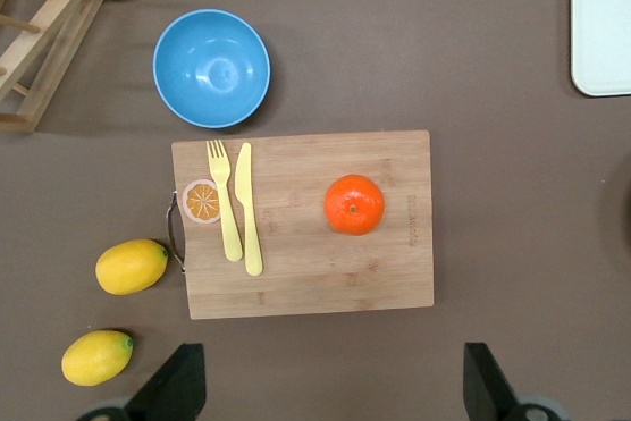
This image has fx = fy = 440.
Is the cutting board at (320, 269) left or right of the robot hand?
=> left
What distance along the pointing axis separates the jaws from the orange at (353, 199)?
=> 35.4 centimetres
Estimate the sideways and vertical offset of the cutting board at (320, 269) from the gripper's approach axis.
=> left by 4.7 centimetres; down by 8.4 centimetres
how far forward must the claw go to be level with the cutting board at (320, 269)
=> 41.3 centimetres
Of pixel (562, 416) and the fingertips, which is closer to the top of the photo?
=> the fingertips
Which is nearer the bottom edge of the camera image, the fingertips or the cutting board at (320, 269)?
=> the fingertips
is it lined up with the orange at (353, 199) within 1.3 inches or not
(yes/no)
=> yes
